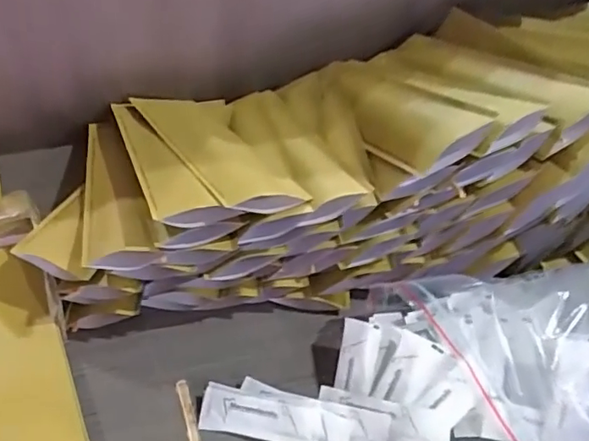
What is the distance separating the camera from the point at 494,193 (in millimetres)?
481

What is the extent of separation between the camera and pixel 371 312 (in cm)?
50.0

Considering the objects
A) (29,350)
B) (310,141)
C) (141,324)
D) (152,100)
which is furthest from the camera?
(152,100)

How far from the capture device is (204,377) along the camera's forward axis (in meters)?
0.450

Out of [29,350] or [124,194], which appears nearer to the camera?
[29,350]

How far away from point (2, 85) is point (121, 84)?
0.434ft

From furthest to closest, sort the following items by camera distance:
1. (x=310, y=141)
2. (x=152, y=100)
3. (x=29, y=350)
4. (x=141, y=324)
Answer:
1. (x=152, y=100)
2. (x=310, y=141)
3. (x=141, y=324)
4. (x=29, y=350)

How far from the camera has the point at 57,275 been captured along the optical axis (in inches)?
16.97

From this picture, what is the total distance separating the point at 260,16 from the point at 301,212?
288 mm

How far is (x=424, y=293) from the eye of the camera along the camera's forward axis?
18.12 inches

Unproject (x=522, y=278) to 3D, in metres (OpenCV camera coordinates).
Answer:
(0.192, 0.051, 0.501)

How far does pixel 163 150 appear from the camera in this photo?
0.503 m

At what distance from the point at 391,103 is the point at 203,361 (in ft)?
0.970

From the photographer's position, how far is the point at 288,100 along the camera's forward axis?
2.053ft

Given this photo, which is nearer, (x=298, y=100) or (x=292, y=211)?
(x=292, y=211)

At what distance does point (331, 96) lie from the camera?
605mm

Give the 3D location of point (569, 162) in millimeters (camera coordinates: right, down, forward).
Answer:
(212, -43, 470)

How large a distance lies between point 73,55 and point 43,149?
120mm

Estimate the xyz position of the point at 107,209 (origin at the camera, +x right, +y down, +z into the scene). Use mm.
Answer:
(-165, -9, 467)

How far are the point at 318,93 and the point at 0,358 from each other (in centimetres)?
41.4

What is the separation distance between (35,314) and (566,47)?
554 mm

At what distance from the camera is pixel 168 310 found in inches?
19.21
